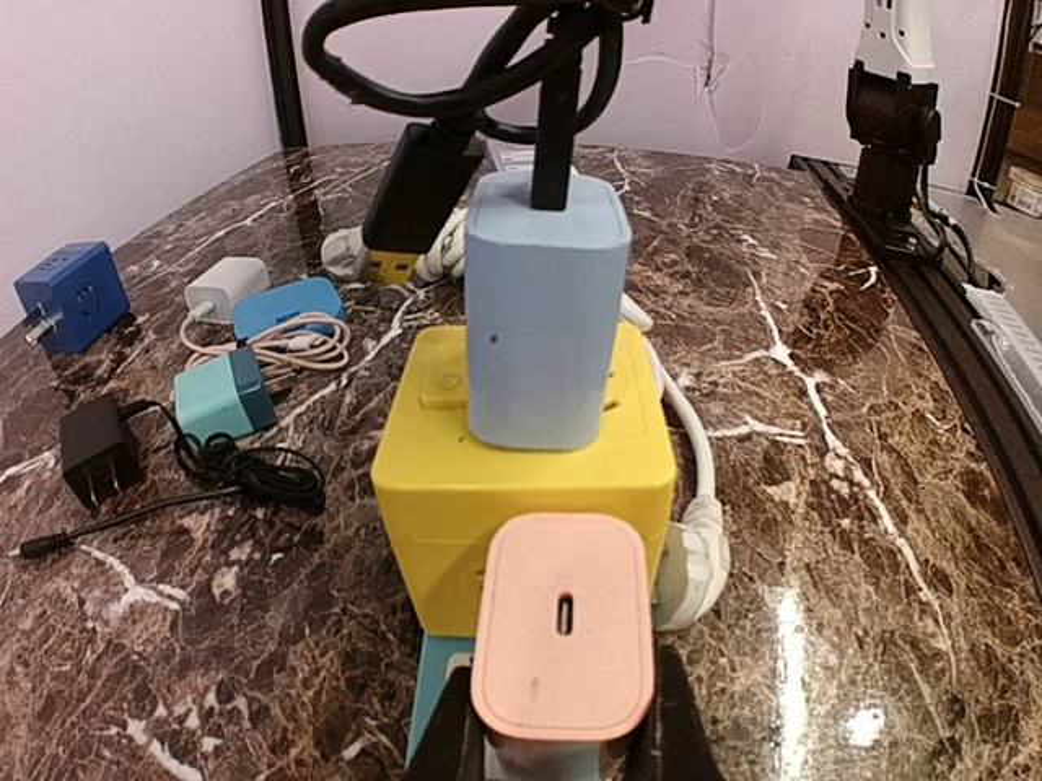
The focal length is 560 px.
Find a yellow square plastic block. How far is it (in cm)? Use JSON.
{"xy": [450, 488], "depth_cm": 10.3}
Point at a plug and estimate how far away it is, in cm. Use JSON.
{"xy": [95, 440], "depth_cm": 20.7}
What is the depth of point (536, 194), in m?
0.09
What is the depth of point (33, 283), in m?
0.28
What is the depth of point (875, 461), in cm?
21.9
